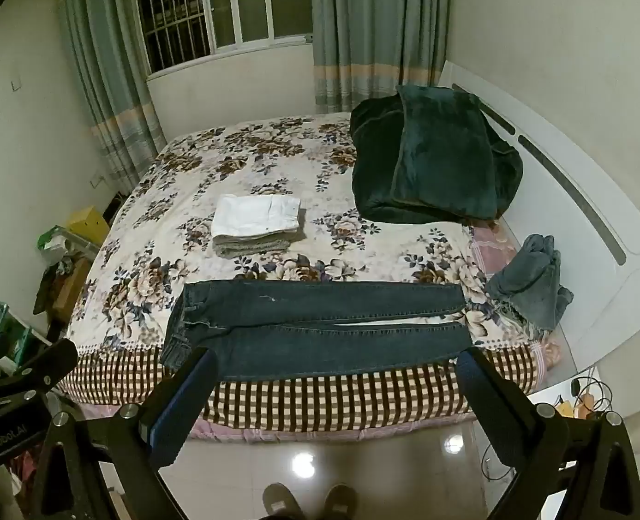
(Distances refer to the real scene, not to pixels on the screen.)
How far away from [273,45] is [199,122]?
853 mm

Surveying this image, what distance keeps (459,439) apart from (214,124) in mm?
2571

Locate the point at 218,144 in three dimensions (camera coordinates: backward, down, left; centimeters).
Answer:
(-159.1, -71.9, 63.8)

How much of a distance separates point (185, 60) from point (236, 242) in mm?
1983

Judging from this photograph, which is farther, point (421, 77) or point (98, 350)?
point (421, 77)

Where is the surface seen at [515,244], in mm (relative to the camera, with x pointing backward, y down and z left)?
(-996, -69, -823)

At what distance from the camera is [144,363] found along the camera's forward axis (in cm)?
70.1

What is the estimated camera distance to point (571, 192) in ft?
2.267

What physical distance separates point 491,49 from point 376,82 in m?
0.888

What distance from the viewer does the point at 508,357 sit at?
682mm

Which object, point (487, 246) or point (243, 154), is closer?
point (487, 246)

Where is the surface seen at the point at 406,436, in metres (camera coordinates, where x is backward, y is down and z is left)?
(-0.964, 0.725, -0.346)

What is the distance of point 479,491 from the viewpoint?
74.1cm

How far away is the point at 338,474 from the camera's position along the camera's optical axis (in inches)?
35.00

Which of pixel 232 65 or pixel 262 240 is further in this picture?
pixel 232 65

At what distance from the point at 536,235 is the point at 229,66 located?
2.133 m

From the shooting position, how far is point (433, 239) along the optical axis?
100.5 cm

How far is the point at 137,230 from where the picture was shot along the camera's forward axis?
1.125 metres

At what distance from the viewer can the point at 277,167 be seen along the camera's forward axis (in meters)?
1.348

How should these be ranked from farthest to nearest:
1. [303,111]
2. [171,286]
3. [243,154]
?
[303,111] > [243,154] > [171,286]

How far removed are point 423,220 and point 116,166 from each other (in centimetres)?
248.6

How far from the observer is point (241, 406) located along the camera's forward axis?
655mm

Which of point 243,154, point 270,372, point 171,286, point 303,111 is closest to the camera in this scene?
point 270,372
